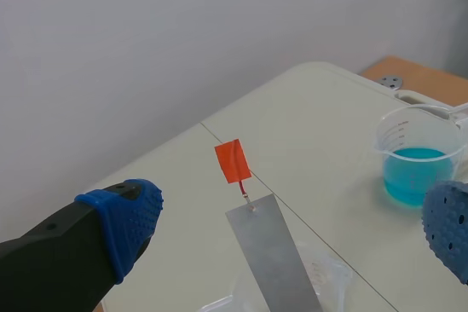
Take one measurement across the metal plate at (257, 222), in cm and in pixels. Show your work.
Real size ~ 4.2 cm
Edges: (258, 283), (302, 264)
Apparent size = sqrt((302 - 258)**2 + (283 - 264)**2) = 48 px
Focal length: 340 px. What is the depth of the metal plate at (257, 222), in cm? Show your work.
Depth = focal length * real size / apparent size = 340 * 4.2 / 48 = 29.8 cm
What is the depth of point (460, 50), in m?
1.236
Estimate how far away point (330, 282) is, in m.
0.313
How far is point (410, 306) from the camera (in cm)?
31.4
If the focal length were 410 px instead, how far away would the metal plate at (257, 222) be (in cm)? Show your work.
Depth = focal length * real size / apparent size = 410 * 4.2 / 48 = 35.9 cm
